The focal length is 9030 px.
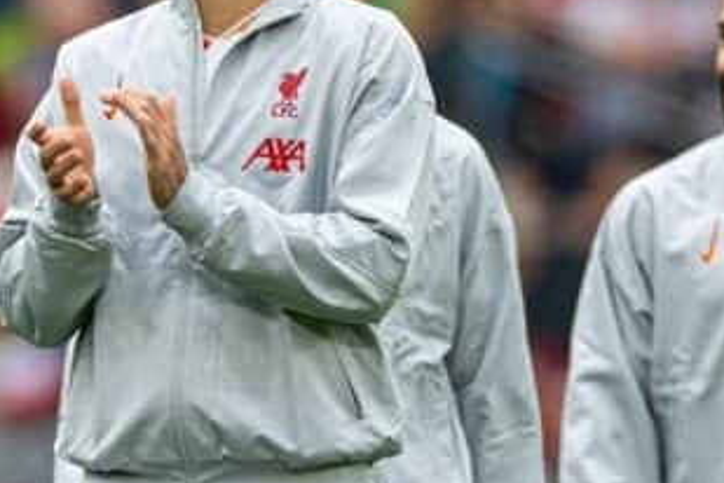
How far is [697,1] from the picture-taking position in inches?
1502

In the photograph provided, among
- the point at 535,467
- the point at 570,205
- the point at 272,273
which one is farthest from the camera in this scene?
the point at 570,205

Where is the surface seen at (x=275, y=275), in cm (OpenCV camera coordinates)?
(-16, 6, 1700)

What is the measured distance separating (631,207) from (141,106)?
445 cm

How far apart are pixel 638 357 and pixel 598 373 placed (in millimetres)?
161

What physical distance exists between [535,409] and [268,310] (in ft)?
10.7

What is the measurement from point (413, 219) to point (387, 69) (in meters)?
0.31

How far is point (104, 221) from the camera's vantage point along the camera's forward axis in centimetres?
1747

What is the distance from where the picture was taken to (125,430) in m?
17.3

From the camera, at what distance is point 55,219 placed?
17.0m

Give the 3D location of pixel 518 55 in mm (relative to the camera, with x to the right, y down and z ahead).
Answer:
(602, -715, 34650)

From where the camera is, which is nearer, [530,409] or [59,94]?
[59,94]

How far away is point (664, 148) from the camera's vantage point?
114ft

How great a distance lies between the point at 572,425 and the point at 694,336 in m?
0.35

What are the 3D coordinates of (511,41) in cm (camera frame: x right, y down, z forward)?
(58, -77, 3481)

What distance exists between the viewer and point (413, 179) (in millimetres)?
17577

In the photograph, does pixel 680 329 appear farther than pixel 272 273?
Yes

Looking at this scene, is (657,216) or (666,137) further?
(666,137)

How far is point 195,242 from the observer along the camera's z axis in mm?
16939

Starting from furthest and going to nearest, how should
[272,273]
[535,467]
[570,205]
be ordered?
[570,205]
[535,467]
[272,273]

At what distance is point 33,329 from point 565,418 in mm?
3661

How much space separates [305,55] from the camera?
1764 centimetres

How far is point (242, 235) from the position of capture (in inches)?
667
